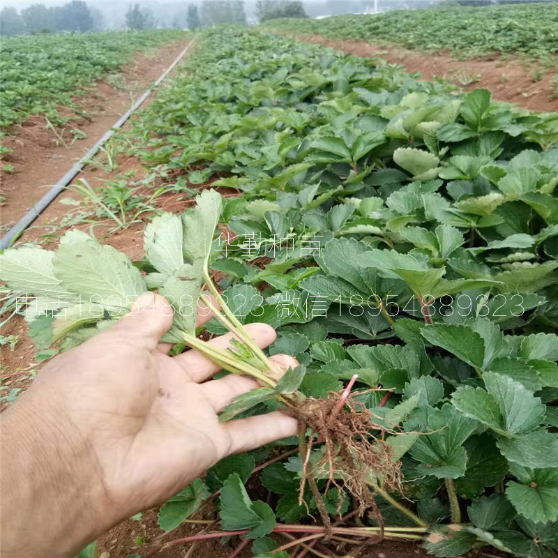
Straight-line distance, the green leaf at (x=98, y=273) to the point at (x=366, y=318): 182 millimeters.
The scene depth at the green leaf at (x=98, y=273) is 405 millimeters.
The actual distance between the strawberry root at (x=344, y=450) and the point at (x=91, y=304) is close to 171 millimeters.
Relative to the camera, the strawberry root at (x=344, y=450) sits at a depth of 379 millimeters.
